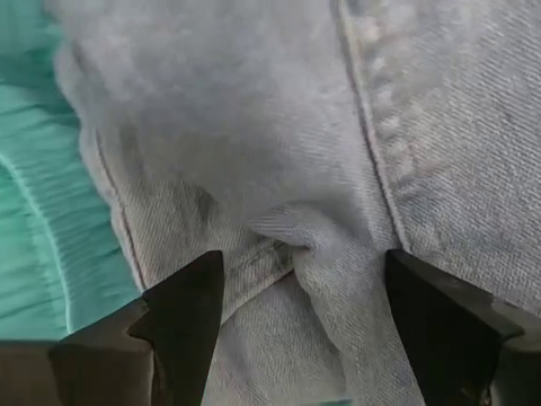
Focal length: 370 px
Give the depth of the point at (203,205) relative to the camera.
In this image, the depth of the point at (203,205) is roughly 0.127 m.
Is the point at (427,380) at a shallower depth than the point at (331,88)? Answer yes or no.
yes
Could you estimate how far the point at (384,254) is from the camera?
By my estimate, the point at (384,254) is 0.104 m from the camera.
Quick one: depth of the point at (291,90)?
Measured from the camera, the point at (291,90) is 0.107 m away.
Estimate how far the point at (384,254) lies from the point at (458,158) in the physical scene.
distance from the point at (458,158) to the point at (384,254) is roughly 0.032 m
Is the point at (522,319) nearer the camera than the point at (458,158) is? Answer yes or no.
yes
